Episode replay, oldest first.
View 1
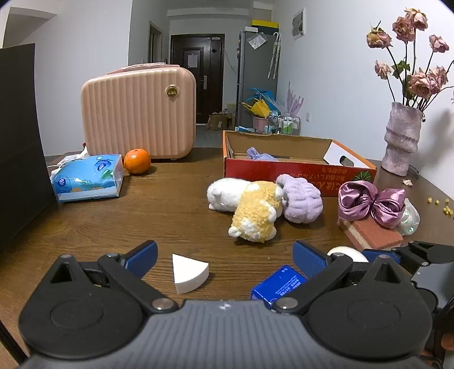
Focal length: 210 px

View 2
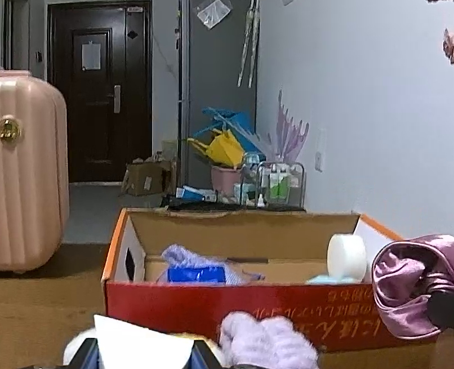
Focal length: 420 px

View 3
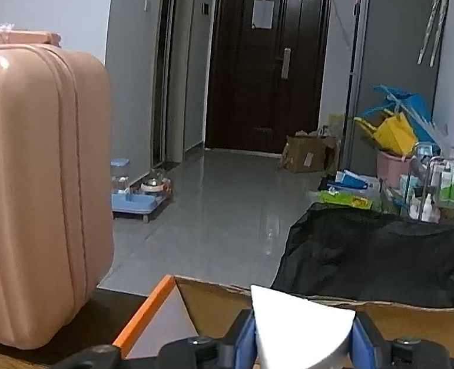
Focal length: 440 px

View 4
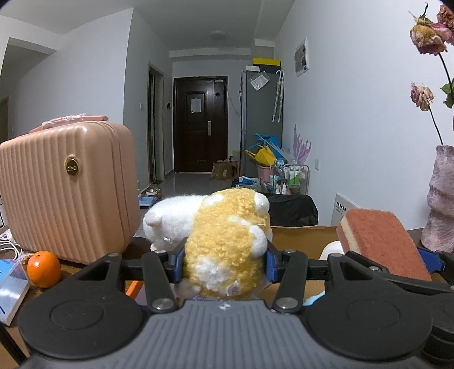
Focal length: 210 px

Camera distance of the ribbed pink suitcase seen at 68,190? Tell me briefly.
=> It's roughly 0.250 m from the lens.
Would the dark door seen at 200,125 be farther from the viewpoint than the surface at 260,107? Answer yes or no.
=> Yes.
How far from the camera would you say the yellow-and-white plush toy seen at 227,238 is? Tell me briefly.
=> The camera is 0.118 m from the yellow-and-white plush toy seen at 227,238.
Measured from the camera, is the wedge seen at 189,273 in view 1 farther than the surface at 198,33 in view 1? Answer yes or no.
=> No.
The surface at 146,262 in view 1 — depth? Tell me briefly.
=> That's 0.116 m.
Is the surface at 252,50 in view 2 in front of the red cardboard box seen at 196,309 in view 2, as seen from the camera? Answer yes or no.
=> No.
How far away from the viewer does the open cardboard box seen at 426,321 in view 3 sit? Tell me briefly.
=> Approximately 0.297 m.
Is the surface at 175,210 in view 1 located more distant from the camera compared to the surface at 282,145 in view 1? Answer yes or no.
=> No.
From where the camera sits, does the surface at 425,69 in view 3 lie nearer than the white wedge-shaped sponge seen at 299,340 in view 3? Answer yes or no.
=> No.
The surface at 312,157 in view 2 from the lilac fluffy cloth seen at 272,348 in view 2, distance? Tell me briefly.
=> Straight line: 1.872 m.
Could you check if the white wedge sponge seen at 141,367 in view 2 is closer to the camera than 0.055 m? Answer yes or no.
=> No.
